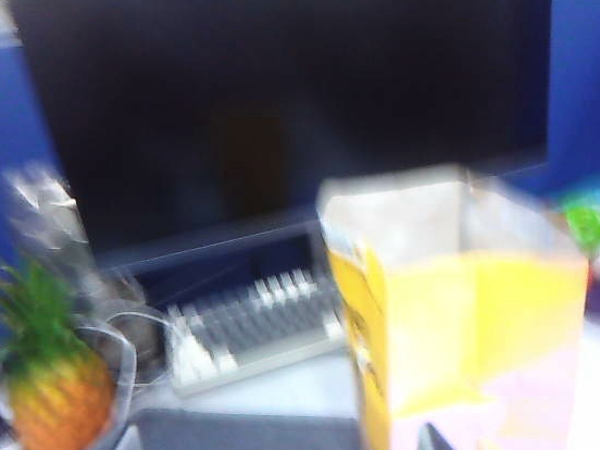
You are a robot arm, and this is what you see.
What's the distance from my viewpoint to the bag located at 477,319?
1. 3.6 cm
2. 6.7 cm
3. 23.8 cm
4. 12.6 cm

3. 23.8 cm

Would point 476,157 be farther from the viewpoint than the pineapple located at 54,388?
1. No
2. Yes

2. Yes

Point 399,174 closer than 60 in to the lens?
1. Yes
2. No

1. Yes

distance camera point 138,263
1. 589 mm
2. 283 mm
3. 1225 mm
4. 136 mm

1. 589 mm

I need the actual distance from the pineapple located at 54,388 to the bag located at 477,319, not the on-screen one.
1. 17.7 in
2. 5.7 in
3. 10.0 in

1. 17.7 in

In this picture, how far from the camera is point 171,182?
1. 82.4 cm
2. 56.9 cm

2. 56.9 cm

